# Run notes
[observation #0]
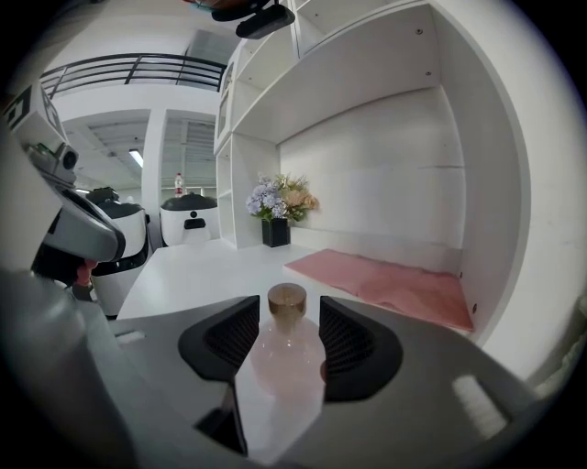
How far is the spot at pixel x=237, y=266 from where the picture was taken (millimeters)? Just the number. 391
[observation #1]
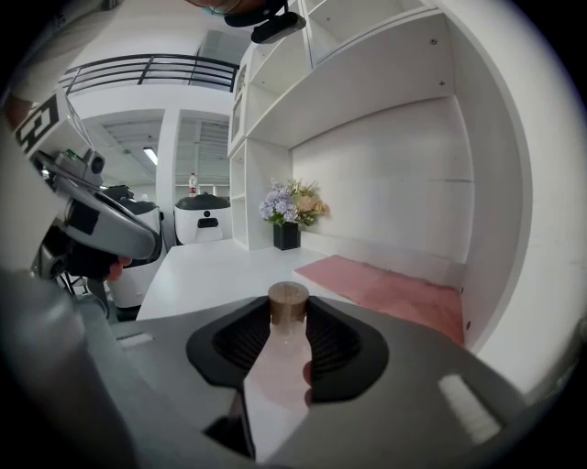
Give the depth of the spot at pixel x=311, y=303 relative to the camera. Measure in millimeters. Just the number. 92
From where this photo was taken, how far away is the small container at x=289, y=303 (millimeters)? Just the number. 91
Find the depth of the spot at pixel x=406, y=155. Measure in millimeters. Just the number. 283
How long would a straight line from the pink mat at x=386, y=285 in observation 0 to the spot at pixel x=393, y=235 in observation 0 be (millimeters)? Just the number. 172
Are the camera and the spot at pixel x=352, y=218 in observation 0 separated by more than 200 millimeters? Yes
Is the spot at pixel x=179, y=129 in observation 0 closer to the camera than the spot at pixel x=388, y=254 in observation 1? No
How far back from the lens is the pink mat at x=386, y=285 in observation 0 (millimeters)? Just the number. 224
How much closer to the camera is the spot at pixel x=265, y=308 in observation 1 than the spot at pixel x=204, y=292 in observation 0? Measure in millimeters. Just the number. 158
